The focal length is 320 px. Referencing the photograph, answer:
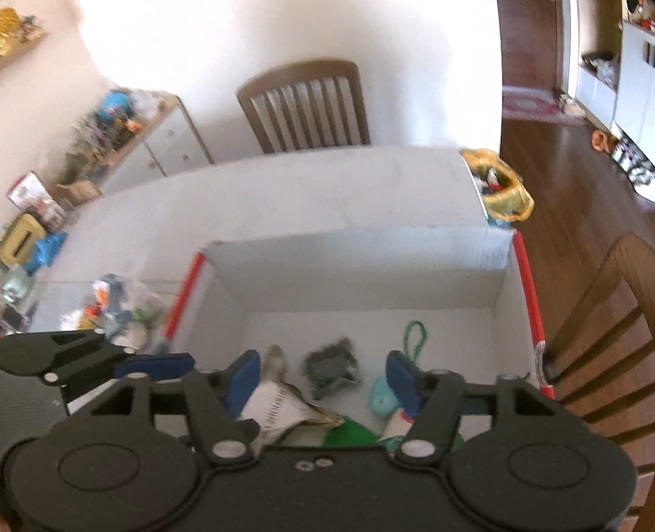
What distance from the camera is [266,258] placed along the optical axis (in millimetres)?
284

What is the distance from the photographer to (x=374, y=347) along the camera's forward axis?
0.296 meters

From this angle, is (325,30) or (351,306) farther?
(325,30)

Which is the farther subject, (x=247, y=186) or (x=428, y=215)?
(x=247, y=186)

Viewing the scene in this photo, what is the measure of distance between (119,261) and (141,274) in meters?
0.102

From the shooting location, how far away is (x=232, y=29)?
0.910 m

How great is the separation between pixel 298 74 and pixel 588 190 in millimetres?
1627

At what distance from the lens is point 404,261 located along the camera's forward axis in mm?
262

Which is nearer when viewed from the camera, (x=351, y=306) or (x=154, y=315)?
(x=351, y=306)

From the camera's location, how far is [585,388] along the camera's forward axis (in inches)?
14.97

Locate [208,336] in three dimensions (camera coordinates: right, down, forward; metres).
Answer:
(-0.113, 0.065, 0.283)

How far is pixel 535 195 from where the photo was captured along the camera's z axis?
1.395 m

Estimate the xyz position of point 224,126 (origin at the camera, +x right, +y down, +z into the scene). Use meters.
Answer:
(-0.450, -0.617, 1.262)

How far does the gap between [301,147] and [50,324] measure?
1.071 m

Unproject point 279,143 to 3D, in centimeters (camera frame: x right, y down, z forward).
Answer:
(-19.2, -49.5, 122.0)

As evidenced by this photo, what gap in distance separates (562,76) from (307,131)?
2.469 metres

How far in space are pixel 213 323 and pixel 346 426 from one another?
158 millimetres

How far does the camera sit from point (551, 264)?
1.137m

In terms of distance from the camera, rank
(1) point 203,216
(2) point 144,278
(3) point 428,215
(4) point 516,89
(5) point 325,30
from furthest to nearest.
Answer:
(4) point 516,89 → (5) point 325,30 → (1) point 203,216 → (2) point 144,278 → (3) point 428,215

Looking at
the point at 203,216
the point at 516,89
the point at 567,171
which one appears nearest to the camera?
the point at 203,216

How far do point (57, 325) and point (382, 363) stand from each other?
621 millimetres

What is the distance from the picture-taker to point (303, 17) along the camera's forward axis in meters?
0.864

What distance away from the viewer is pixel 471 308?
292 millimetres
